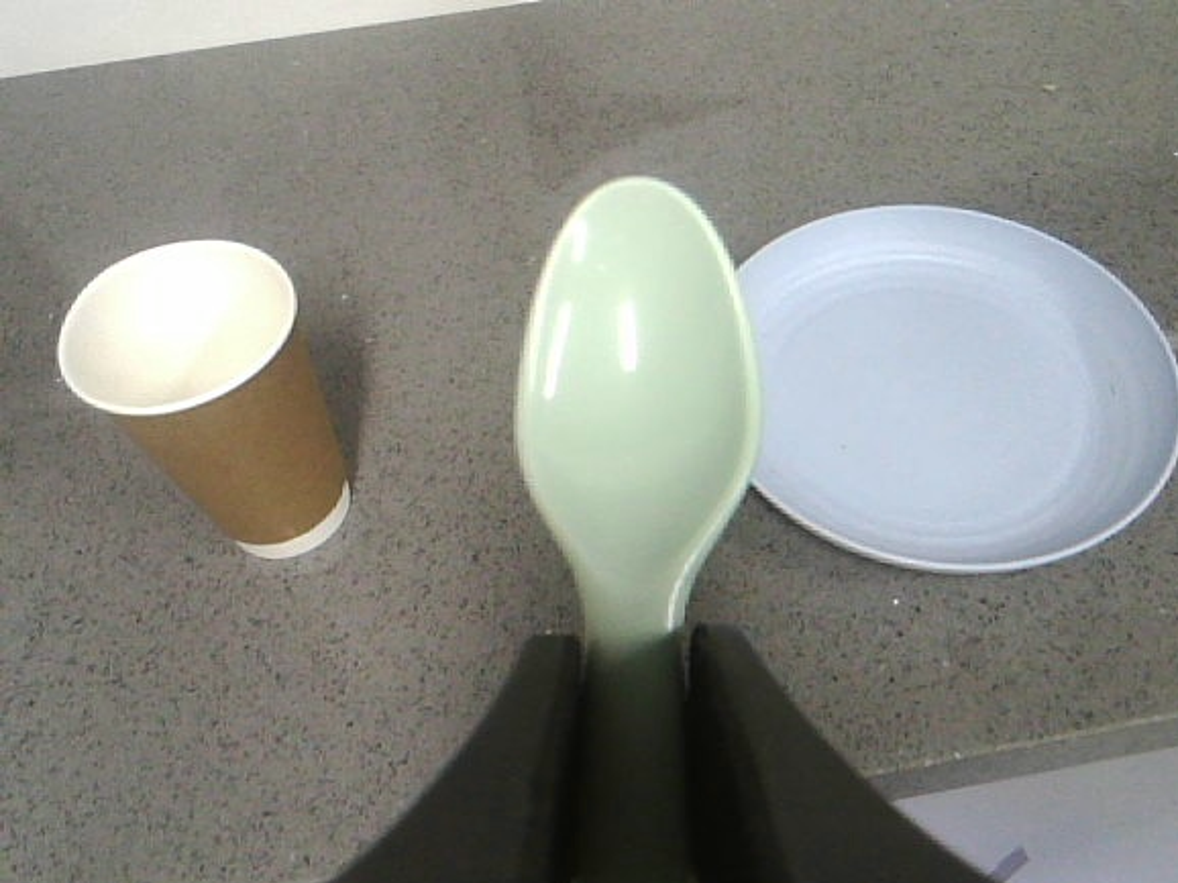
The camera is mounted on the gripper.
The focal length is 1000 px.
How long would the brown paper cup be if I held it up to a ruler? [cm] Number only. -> 13.7
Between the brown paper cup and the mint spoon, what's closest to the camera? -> mint spoon
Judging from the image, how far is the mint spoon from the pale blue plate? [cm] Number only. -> 39.9
